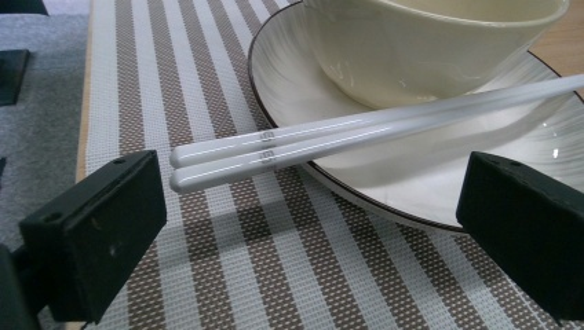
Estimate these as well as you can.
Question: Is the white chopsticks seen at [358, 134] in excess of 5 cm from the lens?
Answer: yes

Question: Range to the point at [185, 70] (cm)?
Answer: ~18.6 cm

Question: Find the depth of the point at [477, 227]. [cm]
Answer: ~8.2 cm

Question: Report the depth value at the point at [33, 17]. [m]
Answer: ~1.258 m

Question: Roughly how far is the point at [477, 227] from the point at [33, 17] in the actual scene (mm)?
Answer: ~1762 mm

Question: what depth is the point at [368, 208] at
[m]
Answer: ~0.111 m

